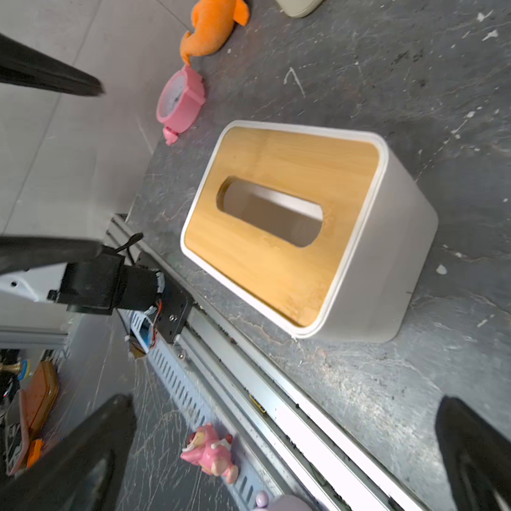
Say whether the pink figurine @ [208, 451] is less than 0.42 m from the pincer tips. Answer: yep
